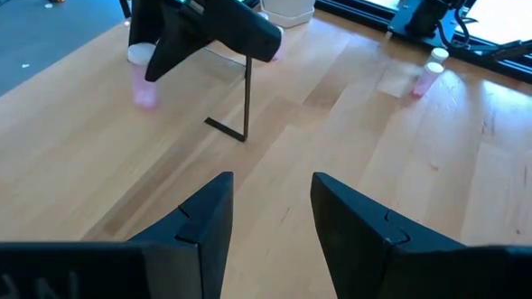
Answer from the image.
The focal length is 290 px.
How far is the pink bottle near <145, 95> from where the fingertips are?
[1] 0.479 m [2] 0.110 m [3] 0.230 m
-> [3] 0.230 m
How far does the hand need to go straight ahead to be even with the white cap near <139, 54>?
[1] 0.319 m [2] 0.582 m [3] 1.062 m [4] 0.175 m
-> [4] 0.175 m
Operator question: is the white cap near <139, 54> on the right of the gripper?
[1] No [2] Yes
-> [1] No
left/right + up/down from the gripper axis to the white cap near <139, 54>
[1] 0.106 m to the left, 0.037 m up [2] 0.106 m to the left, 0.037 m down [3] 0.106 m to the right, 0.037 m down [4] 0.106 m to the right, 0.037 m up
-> [1] 0.106 m to the left, 0.037 m up
